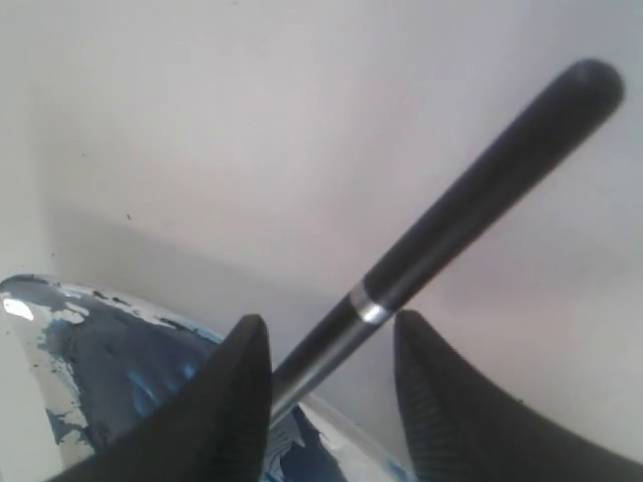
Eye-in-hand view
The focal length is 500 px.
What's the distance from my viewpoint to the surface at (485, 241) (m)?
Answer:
0.125 m
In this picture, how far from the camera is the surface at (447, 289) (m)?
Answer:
0.137 m
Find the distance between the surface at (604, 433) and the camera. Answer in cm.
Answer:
12.9 cm
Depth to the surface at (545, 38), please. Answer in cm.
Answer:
10.0 cm
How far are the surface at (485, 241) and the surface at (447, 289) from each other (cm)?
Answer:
1.9 cm
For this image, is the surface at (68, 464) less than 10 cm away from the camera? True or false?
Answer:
False
